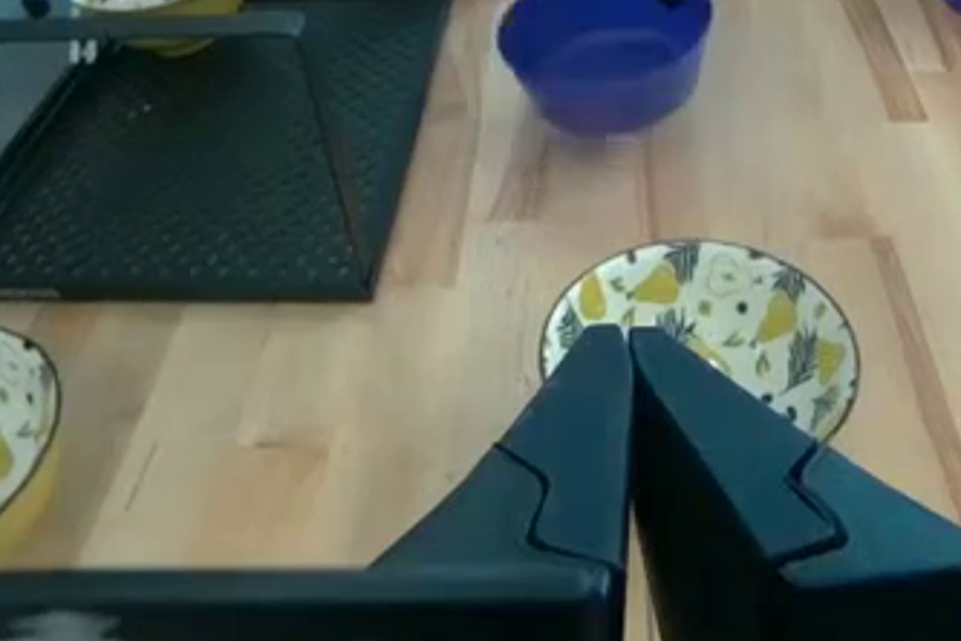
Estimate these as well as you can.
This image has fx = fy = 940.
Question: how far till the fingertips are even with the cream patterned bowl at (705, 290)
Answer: 0.27 m

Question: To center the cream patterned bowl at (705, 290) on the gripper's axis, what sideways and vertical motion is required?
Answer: Right 0.05 m and down 0.12 m

